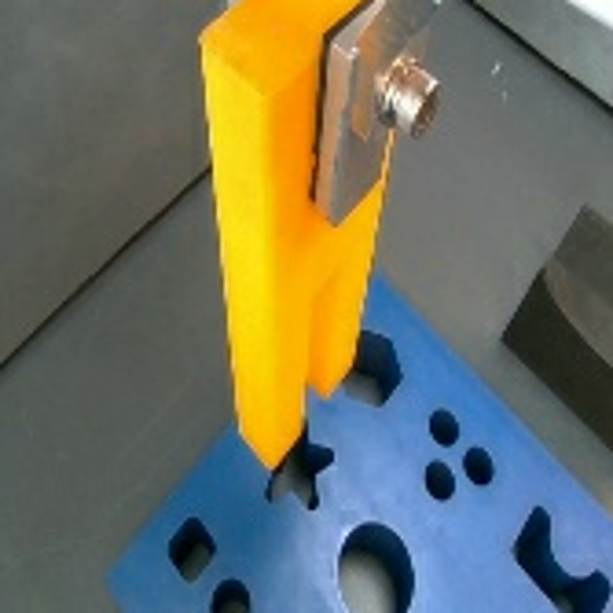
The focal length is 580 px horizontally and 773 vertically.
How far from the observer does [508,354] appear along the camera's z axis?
446 mm

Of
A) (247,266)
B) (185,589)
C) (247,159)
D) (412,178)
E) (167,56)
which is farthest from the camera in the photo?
(412,178)

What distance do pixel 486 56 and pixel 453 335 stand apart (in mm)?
246

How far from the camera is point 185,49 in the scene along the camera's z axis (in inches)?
17.96

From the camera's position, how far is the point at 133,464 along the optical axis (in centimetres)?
39.2

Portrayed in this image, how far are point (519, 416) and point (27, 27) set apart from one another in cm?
41.1

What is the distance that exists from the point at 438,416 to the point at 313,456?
0.270ft

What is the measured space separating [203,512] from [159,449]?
76 millimetres

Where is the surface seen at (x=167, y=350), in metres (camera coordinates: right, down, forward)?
(-0.104, 0.025, 0.426)

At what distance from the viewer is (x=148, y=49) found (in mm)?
439

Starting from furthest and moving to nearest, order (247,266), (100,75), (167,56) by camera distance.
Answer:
1. (167,56)
2. (100,75)
3. (247,266)

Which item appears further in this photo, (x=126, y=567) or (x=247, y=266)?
(x=126, y=567)

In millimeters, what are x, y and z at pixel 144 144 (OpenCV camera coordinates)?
(-129, -97, 447)

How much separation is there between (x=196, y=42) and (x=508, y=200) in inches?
11.18

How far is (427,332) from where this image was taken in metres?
0.392

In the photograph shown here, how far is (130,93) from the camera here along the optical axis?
1.426ft

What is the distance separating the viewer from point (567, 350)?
405 millimetres

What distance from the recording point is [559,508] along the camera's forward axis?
354mm

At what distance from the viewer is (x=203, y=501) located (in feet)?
1.108

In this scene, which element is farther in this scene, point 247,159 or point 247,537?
point 247,537

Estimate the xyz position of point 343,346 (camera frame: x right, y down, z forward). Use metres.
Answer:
(0.014, 0.012, 0.227)

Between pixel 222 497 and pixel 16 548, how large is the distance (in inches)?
5.68

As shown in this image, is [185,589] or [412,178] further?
[412,178]
